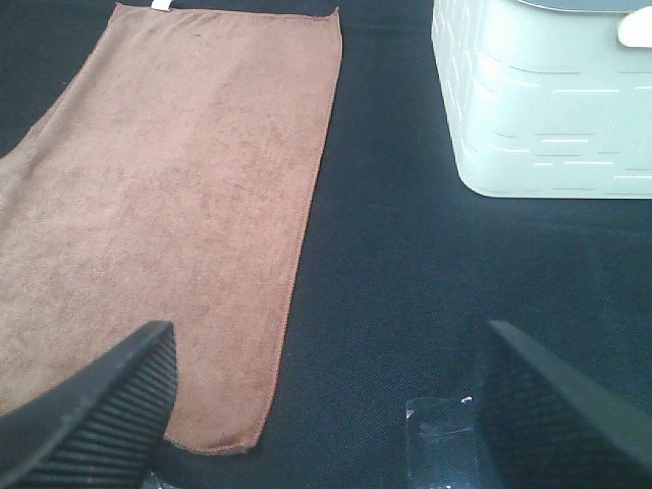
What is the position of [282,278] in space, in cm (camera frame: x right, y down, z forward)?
(-3.5, 4.2, 41.3)

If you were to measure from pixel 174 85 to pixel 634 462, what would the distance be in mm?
576

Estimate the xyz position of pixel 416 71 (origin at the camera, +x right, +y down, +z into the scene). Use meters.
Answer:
(0.104, -0.179, 0.591)

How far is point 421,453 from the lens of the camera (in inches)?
13.06

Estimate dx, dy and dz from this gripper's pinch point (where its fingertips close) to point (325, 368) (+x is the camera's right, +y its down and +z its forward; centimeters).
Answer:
(-0.1, 7.1, 24.7)

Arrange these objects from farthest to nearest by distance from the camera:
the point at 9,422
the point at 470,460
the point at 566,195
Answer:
1. the point at 566,195
2. the point at 470,460
3. the point at 9,422

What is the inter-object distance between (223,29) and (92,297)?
1.277 feet

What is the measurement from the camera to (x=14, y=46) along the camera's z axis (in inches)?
24.06

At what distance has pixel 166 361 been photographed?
0.112 metres

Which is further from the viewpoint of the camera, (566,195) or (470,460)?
(566,195)

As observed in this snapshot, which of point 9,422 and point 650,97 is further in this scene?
point 650,97

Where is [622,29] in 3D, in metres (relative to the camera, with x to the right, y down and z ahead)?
(0.189, -0.126, 0.328)

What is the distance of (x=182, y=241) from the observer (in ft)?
1.426

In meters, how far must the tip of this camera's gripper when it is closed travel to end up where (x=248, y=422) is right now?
0.247

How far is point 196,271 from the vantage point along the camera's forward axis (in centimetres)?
41.6

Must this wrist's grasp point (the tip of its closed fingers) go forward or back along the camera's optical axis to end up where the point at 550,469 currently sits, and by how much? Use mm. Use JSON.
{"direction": "back", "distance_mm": 33}

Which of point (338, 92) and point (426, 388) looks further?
point (338, 92)

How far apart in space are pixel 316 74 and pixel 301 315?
309 millimetres

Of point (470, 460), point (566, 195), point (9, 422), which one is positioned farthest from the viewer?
point (566, 195)

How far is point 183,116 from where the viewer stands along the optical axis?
0.536 metres

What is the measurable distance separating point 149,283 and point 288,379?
13.9cm

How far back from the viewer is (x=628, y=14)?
1.062 feet

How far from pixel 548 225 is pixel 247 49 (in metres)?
0.394

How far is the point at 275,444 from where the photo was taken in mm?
335

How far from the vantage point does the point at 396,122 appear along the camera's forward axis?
1.758 ft

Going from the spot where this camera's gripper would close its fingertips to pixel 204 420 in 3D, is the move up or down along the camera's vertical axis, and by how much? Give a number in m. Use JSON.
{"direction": "down", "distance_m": 0.097}

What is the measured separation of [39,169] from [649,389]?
540 mm
